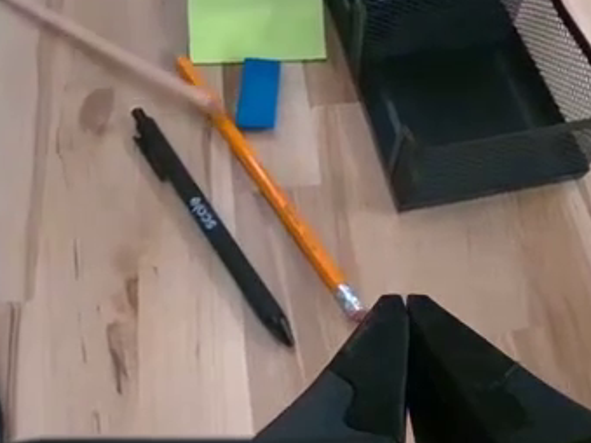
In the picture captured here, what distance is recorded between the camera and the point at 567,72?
27.5 cm

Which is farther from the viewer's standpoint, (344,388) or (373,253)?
(373,253)

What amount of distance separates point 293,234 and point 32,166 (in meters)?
0.132

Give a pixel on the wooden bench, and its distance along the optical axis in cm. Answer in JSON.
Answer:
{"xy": [103, 339], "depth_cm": 24.6}

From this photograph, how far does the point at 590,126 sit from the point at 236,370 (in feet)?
0.617

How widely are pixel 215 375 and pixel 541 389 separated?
0.618 ft

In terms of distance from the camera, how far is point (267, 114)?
0.295 meters

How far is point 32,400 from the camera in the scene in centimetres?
23.5

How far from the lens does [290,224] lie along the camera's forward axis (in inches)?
10.48

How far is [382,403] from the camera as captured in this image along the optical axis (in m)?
0.064

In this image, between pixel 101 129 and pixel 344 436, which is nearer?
pixel 344 436

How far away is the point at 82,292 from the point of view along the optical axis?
0.256m

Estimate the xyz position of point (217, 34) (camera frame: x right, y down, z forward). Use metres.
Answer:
(-0.042, -0.103, 0.316)

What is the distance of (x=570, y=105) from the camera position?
28.1 centimetres

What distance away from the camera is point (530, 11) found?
0.980 feet

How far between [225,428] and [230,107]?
6.39 inches

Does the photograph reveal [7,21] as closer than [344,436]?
No

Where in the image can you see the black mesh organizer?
(489, 70)

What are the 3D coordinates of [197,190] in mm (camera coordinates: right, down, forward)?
(-45, -14, 271)
